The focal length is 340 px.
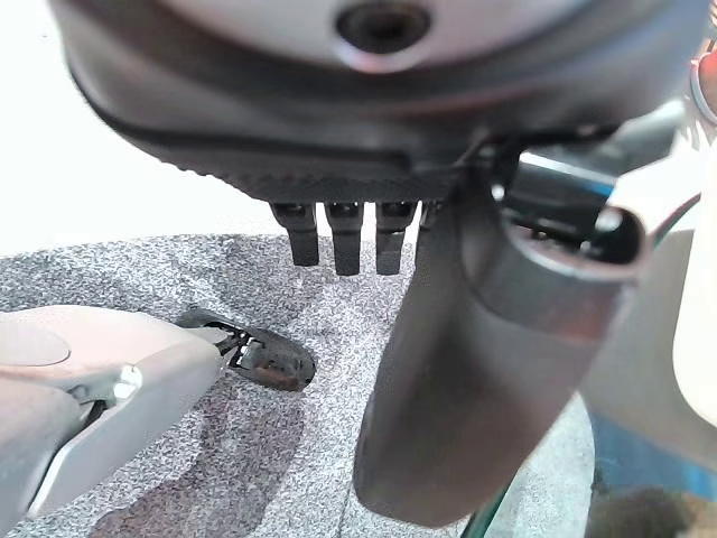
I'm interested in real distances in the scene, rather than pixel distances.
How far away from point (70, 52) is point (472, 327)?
66 millimetres

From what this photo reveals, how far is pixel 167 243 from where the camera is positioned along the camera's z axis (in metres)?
0.427

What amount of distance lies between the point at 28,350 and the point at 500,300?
0.206 meters

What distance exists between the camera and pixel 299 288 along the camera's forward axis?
0.474 meters

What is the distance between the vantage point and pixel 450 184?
62mm

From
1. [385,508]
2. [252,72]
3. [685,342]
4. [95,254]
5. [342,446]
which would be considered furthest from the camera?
[342,446]

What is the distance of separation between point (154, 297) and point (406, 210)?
0.406 m

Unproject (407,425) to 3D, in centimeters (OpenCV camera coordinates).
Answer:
(0.6, 2.8, 6.6)

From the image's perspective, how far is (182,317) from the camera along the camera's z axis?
0.418 meters

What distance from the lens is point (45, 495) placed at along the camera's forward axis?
12.7 cm

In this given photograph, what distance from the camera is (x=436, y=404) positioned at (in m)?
0.060

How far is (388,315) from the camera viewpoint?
1.686ft

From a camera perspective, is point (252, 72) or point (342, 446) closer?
point (252, 72)

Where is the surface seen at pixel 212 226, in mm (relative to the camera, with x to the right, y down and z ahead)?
(-214, -74, 444)

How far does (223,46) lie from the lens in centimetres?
4.0

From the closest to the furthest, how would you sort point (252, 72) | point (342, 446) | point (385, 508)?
point (252, 72) < point (385, 508) < point (342, 446)

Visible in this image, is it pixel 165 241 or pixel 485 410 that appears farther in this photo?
pixel 165 241

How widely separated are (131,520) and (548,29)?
1.866 feet

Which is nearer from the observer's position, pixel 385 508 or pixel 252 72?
pixel 252 72

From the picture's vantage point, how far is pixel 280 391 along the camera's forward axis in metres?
0.460

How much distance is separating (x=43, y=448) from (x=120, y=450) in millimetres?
50

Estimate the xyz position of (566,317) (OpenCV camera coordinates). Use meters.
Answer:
(0.027, 0.005, 0.047)

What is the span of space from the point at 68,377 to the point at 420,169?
0.185 meters
